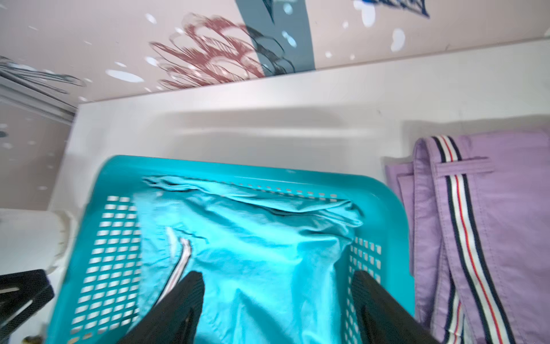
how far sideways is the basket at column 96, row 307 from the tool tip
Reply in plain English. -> With respect to the gripper tips, the lateral displacement of the basket at column 96, row 307 is 22.0 cm to the left.
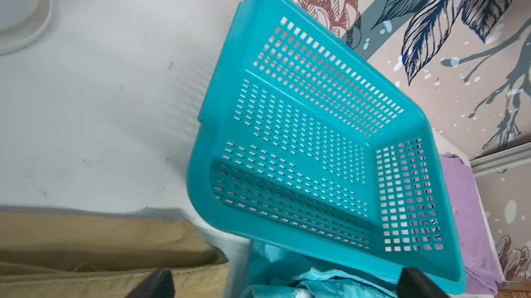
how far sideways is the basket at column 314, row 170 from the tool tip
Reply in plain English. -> With respect to the gripper tips, the lateral displacement of the basket at column 314, row 170 is 3.8 cm to the right.
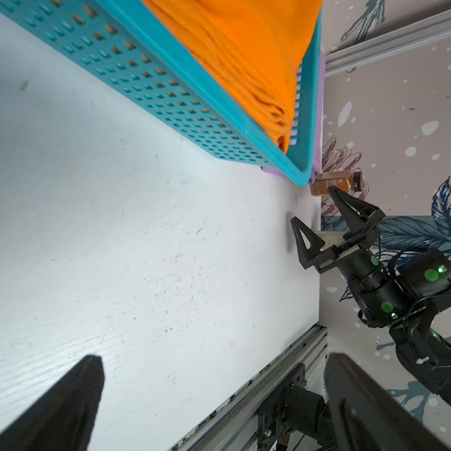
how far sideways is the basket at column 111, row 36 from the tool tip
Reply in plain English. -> With respect to the gripper tips, the lateral displacement of the basket at column 111, row 36 is 5.6 cm to the left.
